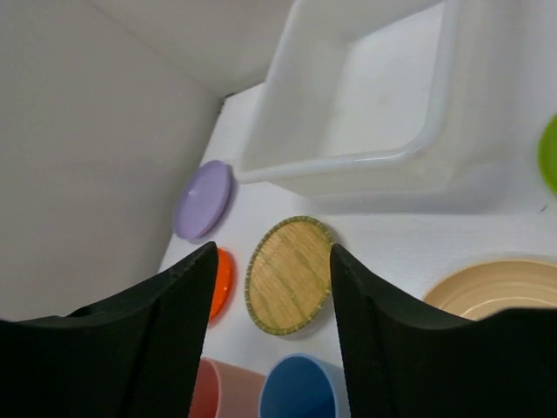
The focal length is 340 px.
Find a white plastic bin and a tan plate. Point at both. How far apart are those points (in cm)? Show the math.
White plastic bin: pixel (360, 113), depth ~ 55.6 cm
Tan plate: pixel (289, 274), depth ~ 51.5 cm
Gap in the image plane ~ 27.9 cm
Depth gap = 55.6 - 51.5 = 4.1 cm
Straight-line distance = sqrt(gap in the image plane**2 + depth gap**2) = sqrt(27.9**2 + 4.1**2) = 28.2 cm
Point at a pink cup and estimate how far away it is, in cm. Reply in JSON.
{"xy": [227, 391], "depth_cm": 35.5}
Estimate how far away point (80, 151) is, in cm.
77.2
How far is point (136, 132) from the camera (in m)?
0.860
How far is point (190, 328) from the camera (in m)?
0.110
